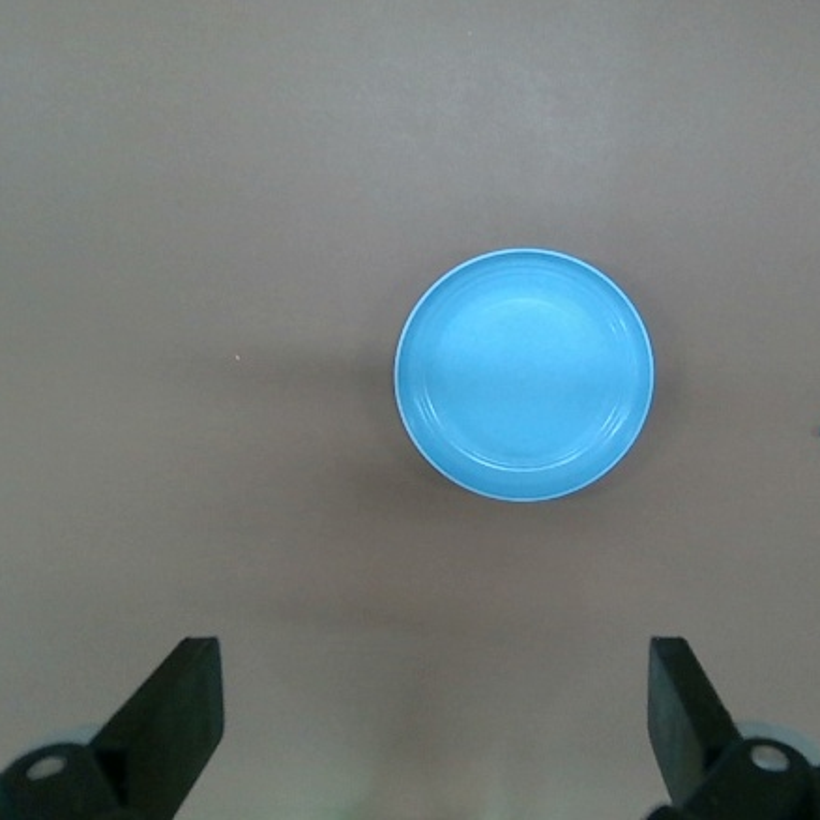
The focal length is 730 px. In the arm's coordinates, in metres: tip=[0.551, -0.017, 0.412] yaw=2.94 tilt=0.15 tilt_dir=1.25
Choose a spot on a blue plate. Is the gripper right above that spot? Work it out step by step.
Blue plate: at (525, 375)
Where the gripper would land: (479, 332)
Gap right in the image ≈ 0.036 m
Gap up in the image ≈ -0.035 m
Image right, in the arm's axes = (cos(yaw), sin(yaw)) = (cos(2.94), sin(2.94)) = (-0.980, 0.200)
Image up, in the arm's axes = (-sin(yaw), cos(yaw)) = (-0.200, -0.980)
Move = gap right × image right + gap up × image up = 0.036 × (-0.980, 0.200) + (-0.035) × (-0.200, -0.980) = (-0.028, 0.042) m
New position = tip + move = (0.551, -0.017) + (-0.028, 0.042) = (0.523, 0.025) m
Length of the move = √((-0.028)² + 0.042²) = 0.050 m
Lined up (within 0.02 m)? 0.050 ≥ 0.02, so no
